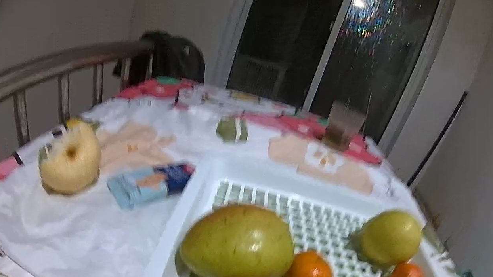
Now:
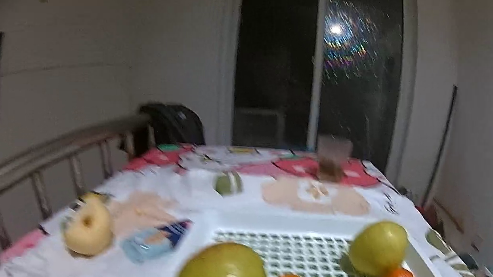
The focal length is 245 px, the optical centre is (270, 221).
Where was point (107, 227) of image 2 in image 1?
[94, 161]
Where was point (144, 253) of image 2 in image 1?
[136, 197]
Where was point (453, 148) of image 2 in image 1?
[448, 147]
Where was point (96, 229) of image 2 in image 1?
[81, 163]
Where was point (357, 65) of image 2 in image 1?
[373, 42]
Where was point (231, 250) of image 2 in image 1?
[260, 217]
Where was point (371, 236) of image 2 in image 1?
[391, 224]
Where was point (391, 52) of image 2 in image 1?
[412, 41]
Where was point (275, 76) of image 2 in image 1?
[287, 31]
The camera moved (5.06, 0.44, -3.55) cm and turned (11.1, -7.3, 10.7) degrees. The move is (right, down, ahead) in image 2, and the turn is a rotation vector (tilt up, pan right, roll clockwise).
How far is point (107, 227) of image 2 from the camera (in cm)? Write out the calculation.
In image 1: (94, 161)
Lens distortion: too large to triangulate
Depth: about 28.3 cm
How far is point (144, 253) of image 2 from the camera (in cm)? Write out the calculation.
In image 1: (136, 197)
Lens distortion: too large to triangulate
Depth: about 27.6 cm
